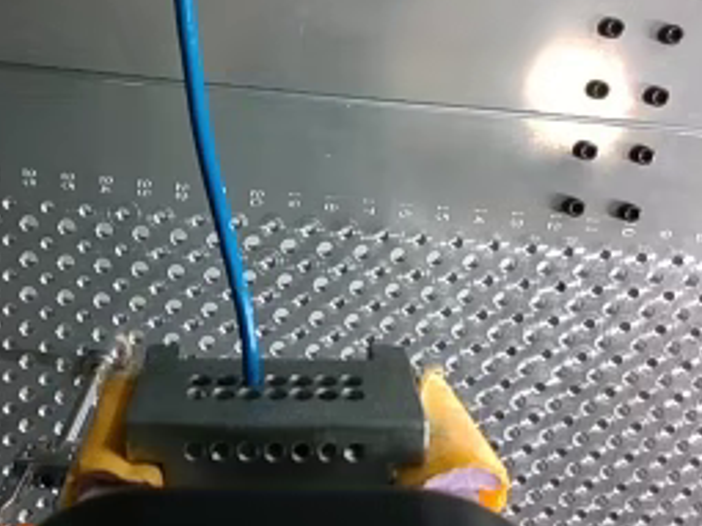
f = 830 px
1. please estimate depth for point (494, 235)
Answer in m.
0.458 m
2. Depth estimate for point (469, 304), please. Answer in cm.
46.8 cm
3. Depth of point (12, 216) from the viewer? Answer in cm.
42.6 cm
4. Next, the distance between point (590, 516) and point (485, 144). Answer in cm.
23.8 cm
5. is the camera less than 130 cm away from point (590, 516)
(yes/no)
Yes
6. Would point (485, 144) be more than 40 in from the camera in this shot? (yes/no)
No
